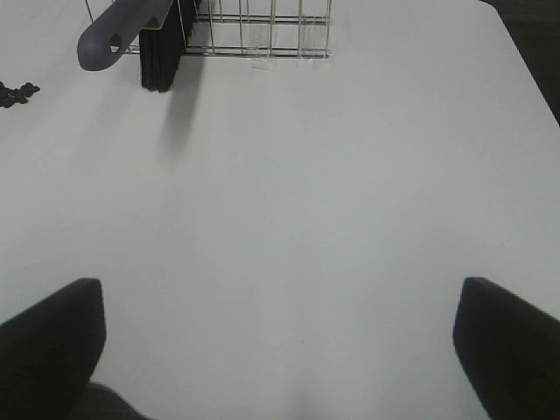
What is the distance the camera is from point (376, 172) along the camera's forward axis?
45.3cm

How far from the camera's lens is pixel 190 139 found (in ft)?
1.563

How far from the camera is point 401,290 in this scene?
37.3 centimetres

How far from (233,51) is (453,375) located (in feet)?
1.475

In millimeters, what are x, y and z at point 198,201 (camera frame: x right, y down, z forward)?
(-80, 7, 425)

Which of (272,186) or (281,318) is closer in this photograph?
(281,318)

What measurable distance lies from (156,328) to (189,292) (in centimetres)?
3.8

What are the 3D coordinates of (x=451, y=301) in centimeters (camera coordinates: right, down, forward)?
(14.3, 8.9, 36.8)

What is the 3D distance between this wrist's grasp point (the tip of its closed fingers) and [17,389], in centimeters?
6.3

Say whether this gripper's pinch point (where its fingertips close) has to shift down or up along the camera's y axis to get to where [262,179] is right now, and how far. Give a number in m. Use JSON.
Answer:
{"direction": "up", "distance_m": 0.047}

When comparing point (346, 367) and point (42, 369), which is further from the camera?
point (346, 367)

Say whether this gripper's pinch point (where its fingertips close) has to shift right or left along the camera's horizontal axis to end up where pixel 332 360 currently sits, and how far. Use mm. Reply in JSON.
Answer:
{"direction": "right", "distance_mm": 40}

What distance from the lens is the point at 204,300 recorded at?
0.363m

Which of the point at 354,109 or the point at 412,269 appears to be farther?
the point at 354,109

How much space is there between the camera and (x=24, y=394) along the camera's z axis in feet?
0.277

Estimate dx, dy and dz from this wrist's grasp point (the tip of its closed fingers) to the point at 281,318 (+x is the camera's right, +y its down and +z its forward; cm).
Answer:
(0.1, 6.9, 23.4)

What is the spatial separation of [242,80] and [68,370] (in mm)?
478

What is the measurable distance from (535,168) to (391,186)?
6.20 inches

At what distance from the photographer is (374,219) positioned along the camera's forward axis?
41.7cm

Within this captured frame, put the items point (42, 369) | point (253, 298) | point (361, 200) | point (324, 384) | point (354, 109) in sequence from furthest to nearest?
point (354, 109), point (361, 200), point (253, 298), point (324, 384), point (42, 369)

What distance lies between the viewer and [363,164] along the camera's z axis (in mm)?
461

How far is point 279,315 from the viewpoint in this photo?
14.03 inches

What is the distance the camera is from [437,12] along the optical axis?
645mm

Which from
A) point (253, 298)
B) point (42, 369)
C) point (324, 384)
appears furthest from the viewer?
point (253, 298)

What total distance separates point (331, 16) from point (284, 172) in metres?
0.305

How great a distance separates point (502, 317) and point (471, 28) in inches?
24.54

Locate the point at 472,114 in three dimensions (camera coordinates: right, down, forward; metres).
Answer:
(0.223, -0.094, 0.513)
